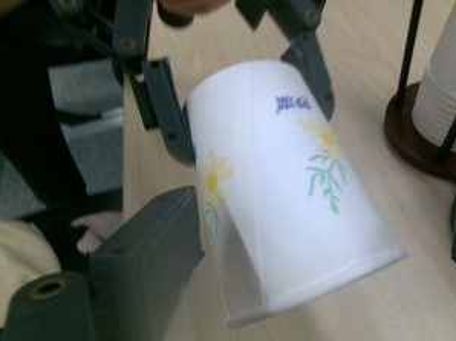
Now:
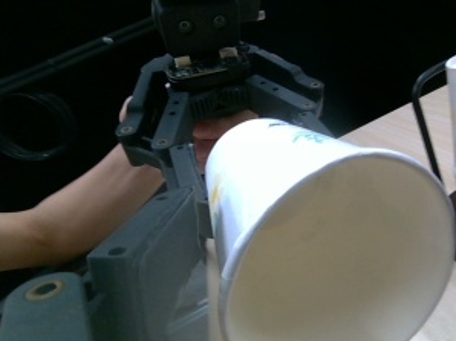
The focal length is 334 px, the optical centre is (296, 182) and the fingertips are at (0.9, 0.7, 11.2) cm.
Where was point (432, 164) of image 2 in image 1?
[406, 55]
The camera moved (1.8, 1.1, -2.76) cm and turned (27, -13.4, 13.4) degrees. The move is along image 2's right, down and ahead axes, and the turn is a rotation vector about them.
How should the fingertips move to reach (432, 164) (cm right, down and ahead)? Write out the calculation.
Match in image 1: (406, 55)
Lens distortion: small
Without the rotation = (406, 55) rotated by (-27, 13.4, -13.4) degrees = (472, 182)
Shift in x = 472 - 432 = 40 px
Pixels from centre = 472 - 296 = 176 px
Depth = (focal length * move right - pixels from centre * move ahead) / shift = (334 * 1.8 - 176 * (-2.76)) / 40 = (601.2 - (-485.76)) / 40 = 1086.96 / 40 = 27.2 cm
Right of the camera = (x - centre x) * depth / focal length = (432 - 296) * 27.2 / 334 = 11.1 cm
Down from the camera = (y - centre y) * depth / focal length = (164 - 182) * 27.2 / 334 = -1.5 cm
From the fingertips = (right, down, depth) - fingertips = (11.1, -1.5, 27.2) - (0.9, 0.7, 11.2) = (10.2, -2.2, 16.0) cm
Between the fingers? no
